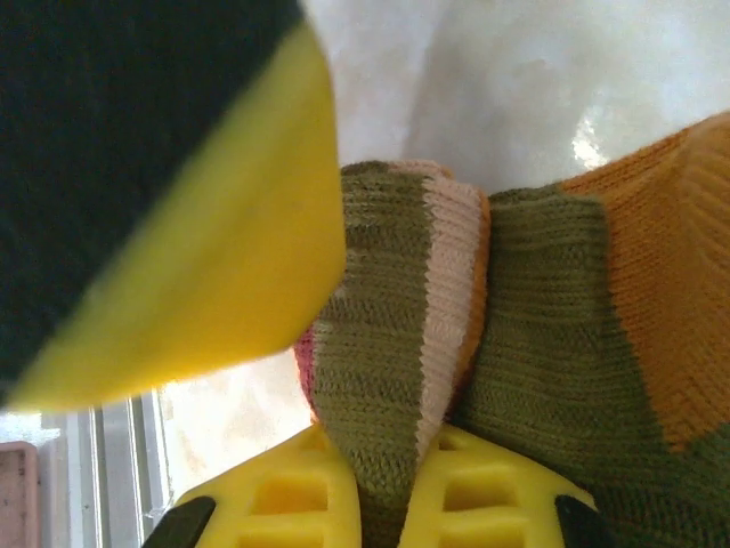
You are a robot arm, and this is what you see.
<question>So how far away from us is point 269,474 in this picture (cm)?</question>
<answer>6.9</answer>
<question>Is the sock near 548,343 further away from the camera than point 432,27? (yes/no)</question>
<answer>no</answer>
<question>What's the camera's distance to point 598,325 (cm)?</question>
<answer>7.5</answer>
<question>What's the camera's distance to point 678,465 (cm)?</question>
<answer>6.6</answer>
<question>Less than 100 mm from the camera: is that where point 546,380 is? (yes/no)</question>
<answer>yes</answer>
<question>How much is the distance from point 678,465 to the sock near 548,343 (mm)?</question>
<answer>25</answer>
